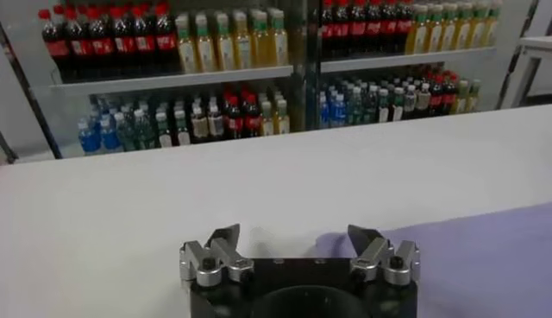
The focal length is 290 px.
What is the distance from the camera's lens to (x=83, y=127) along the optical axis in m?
1.110

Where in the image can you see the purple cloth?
[483,250]

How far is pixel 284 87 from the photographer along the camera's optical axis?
130.0 cm

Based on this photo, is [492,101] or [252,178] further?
[492,101]

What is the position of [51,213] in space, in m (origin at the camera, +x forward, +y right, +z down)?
(0.279, -0.223, 0.049)

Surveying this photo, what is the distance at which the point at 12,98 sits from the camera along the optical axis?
1.571 meters

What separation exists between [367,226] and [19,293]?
0.899ft

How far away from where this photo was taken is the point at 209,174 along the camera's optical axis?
1.091 ft

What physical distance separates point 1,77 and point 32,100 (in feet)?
3.017

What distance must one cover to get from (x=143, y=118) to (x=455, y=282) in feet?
3.811

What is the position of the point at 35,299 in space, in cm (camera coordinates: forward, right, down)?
(20.0, -17.0, 9.6)

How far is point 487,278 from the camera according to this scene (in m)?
0.208

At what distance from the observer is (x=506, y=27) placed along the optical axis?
4.153 feet

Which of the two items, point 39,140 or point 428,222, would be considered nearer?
point 428,222

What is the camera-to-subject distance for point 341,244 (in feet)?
0.778

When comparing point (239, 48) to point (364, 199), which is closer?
point (364, 199)

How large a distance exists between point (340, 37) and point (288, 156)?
990 millimetres

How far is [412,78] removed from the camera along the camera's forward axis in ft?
4.778
